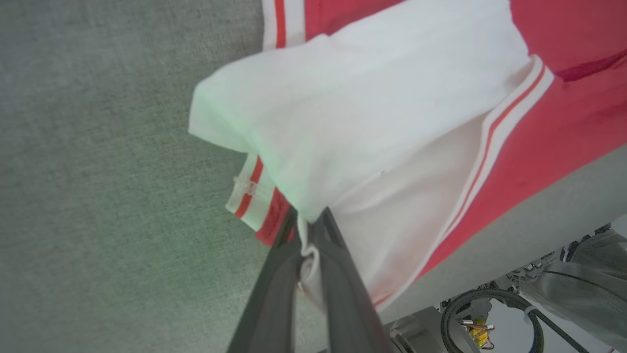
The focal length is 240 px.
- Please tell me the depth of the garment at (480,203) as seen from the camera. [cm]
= 12.8
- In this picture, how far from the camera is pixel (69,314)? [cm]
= 10.0
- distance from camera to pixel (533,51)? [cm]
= 10.5
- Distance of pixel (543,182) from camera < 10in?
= yes
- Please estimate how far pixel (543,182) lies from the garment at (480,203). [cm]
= 5.0
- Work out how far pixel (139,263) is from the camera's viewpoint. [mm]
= 102
